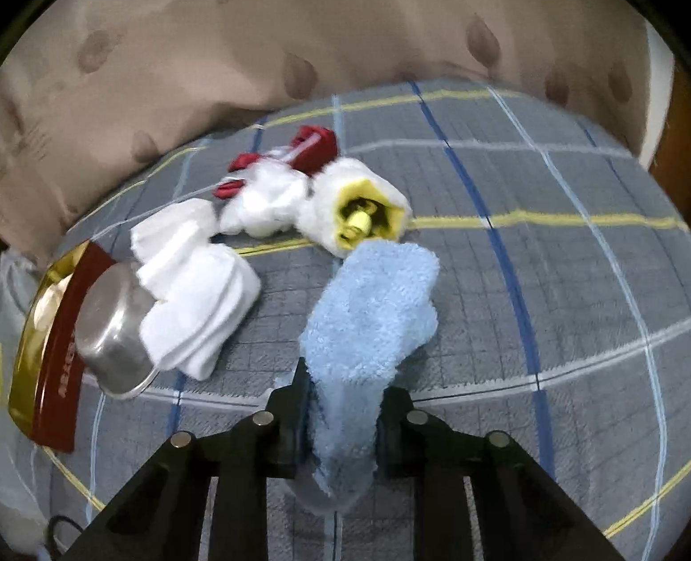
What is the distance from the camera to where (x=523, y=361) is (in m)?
0.114

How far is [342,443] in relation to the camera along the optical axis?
0.079 m

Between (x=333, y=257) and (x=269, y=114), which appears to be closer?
(x=333, y=257)

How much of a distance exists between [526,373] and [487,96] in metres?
0.333

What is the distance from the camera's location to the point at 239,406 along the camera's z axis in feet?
0.430

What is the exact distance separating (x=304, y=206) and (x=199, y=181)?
20.0 cm

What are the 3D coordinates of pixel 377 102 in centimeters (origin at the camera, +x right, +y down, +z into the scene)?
(4.0, -22.2, 28.9)

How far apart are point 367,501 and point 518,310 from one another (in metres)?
0.125

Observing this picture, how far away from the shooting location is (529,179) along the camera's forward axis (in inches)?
7.39

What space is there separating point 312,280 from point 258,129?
26.5 centimetres

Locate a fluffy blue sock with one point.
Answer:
(368, 314)

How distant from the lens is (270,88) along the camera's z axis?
0.973 feet

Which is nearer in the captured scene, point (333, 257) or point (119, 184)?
point (333, 257)

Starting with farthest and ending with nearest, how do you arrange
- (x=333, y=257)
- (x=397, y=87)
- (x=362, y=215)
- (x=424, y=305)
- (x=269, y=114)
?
(x=269, y=114) > (x=397, y=87) > (x=333, y=257) > (x=362, y=215) > (x=424, y=305)

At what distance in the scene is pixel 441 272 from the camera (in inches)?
6.02

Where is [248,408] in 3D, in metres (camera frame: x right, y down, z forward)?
(-0.053, 0.069, 0.130)

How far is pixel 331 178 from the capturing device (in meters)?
0.136

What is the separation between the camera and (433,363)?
12.5 cm
